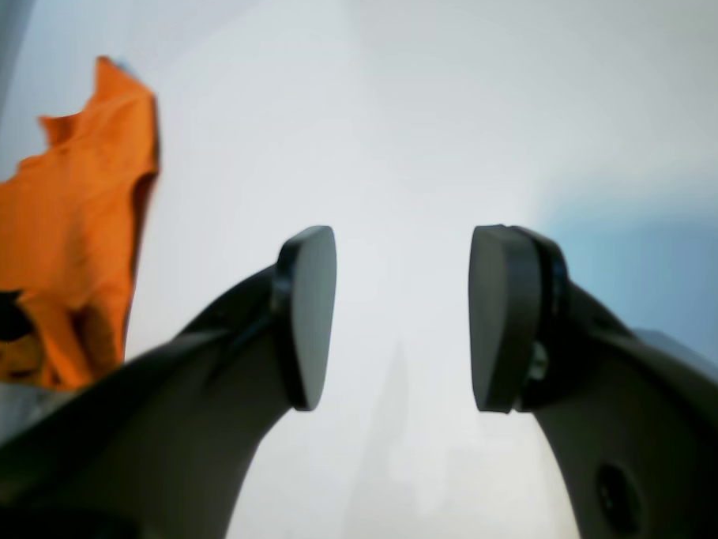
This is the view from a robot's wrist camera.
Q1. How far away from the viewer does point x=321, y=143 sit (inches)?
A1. 11.2

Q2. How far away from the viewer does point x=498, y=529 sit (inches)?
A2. 6.7

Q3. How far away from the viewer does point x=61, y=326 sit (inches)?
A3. 16.8

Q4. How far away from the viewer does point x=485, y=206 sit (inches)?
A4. 7.9

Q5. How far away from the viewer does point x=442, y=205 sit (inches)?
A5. 8.6

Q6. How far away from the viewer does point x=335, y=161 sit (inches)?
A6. 10.7

